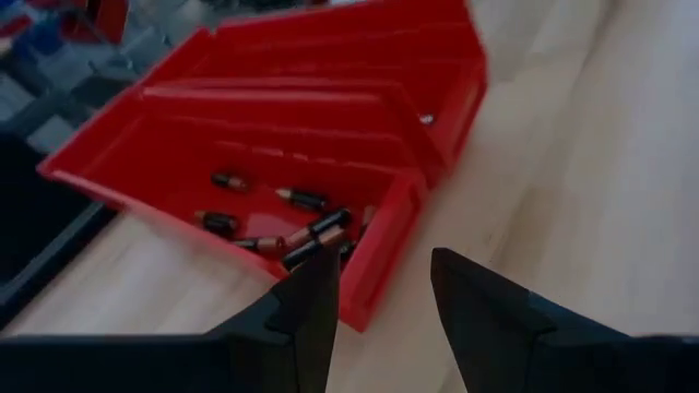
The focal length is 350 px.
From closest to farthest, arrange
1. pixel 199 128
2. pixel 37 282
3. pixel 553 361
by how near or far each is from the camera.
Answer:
pixel 553 361 < pixel 199 128 < pixel 37 282

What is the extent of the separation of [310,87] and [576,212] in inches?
7.12

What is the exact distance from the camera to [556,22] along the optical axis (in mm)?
328

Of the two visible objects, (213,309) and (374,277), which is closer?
(374,277)

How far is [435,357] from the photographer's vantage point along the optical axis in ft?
0.627

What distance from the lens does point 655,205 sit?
197 millimetres

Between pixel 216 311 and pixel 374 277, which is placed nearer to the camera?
pixel 374 277

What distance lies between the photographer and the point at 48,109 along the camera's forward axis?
2297mm

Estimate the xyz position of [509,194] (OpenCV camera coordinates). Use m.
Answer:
(0.105, -0.003, 0.235)

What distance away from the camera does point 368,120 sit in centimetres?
19.6

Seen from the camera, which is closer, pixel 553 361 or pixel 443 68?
pixel 553 361

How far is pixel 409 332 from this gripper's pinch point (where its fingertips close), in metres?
0.113

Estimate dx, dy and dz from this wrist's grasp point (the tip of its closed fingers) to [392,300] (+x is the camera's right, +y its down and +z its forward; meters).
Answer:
(0.015, 0.044, 0.110)

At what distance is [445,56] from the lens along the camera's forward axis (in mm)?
263

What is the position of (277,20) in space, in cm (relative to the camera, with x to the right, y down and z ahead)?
(-6.4, -15.5, 30.4)

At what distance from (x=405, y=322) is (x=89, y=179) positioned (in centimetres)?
30.3

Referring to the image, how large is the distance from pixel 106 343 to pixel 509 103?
0.309m

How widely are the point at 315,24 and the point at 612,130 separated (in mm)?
233

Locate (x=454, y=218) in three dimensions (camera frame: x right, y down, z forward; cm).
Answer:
(7.0, 1.3, 23.9)

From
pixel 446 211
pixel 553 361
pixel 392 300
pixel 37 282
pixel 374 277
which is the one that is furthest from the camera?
pixel 37 282

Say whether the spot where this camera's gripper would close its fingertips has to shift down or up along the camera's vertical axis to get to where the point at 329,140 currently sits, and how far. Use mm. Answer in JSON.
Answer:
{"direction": "up", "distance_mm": 57}

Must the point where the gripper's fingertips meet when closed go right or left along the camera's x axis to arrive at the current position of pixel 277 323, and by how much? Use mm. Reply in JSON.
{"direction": "left", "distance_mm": 23}

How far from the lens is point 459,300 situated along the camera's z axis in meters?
0.085

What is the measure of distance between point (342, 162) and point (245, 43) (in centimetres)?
20.0

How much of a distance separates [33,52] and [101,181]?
382.6 cm

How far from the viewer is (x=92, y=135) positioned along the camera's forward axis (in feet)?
1.046

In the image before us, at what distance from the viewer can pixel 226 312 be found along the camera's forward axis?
0.854 ft
